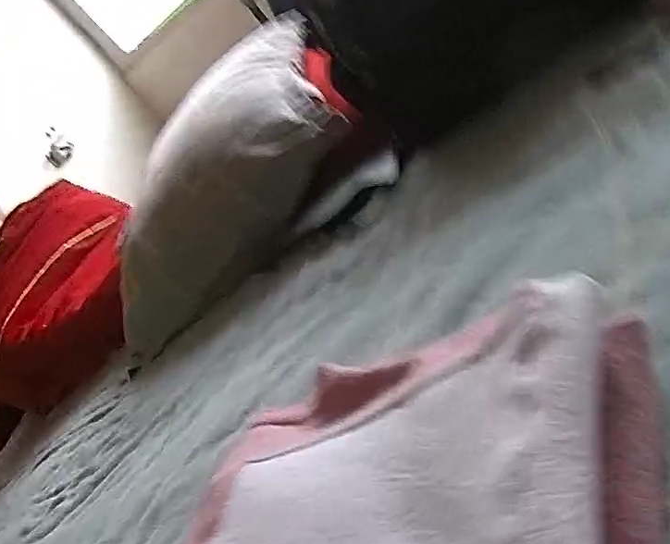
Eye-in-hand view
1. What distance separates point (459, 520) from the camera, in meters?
Approximately 0.198 meters.
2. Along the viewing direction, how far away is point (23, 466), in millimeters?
Point (23, 466) sits about 1070 millimeters away.
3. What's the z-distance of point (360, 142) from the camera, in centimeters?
Close to 81.0 centimeters.
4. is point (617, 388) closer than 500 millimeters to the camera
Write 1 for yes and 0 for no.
1
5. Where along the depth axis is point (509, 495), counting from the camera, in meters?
Approximately 0.185 meters.
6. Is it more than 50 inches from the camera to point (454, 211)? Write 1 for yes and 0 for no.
0
